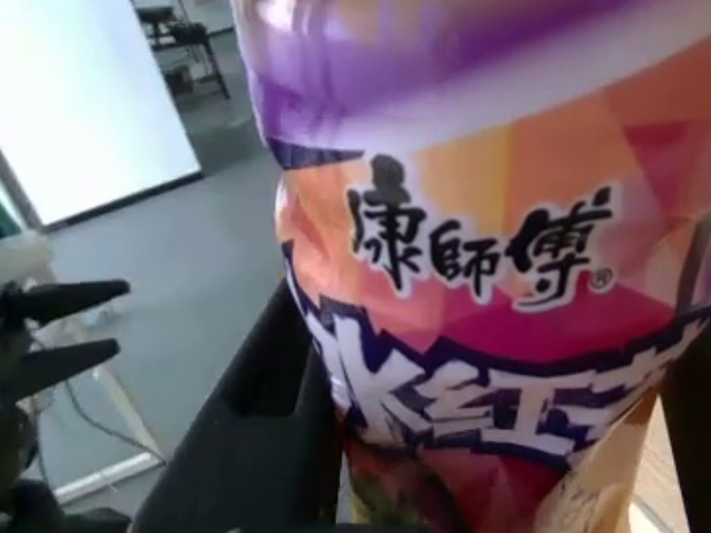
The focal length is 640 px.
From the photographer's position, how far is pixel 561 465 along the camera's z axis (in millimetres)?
84

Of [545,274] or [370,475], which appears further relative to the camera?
[370,475]

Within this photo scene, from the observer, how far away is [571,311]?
6.6cm

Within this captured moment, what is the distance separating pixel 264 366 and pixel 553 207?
0.050 meters

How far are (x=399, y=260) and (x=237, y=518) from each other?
0.107ft

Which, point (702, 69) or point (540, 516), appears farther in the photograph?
point (540, 516)

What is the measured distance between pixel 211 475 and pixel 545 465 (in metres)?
0.042

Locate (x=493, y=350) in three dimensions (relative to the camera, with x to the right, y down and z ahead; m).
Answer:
(0.015, 0.009, 0.070)

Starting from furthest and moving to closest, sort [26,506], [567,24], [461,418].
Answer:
[26,506] → [461,418] → [567,24]

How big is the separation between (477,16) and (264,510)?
55 millimetres

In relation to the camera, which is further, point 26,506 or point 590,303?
point 26,506

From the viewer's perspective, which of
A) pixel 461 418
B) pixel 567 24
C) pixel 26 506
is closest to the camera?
pixel 567 24

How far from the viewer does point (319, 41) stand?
5.5 cm

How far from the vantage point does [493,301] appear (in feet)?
0.216

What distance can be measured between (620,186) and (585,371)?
0.082 feet

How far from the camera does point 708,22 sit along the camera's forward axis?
4.8 centimetres

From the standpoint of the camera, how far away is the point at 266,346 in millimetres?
95

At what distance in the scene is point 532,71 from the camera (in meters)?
0.051

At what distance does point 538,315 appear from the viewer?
0.067m

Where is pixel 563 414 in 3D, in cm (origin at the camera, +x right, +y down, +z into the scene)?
(2.6, 1.8, 7.7)

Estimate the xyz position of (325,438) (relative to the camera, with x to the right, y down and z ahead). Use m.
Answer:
(-0.003, 0.022, 0.083)

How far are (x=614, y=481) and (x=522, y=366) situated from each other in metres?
0.037

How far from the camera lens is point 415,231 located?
0.062m
